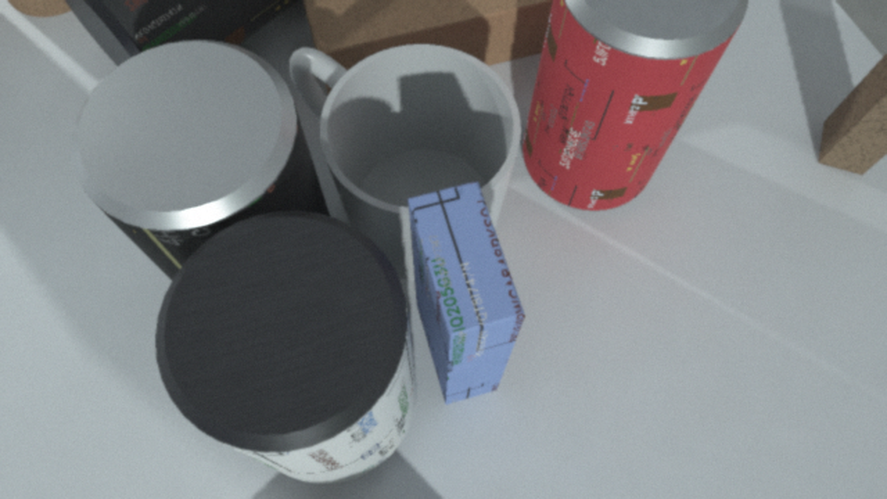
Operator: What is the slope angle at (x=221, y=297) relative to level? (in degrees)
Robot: 0 deg
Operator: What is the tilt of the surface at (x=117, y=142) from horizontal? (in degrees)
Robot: 0 deg
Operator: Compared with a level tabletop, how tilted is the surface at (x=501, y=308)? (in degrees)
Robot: 0 deg
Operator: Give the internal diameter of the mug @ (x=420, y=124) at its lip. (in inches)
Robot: 2.8in
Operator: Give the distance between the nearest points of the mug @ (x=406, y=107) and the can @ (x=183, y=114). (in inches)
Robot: 0.2in
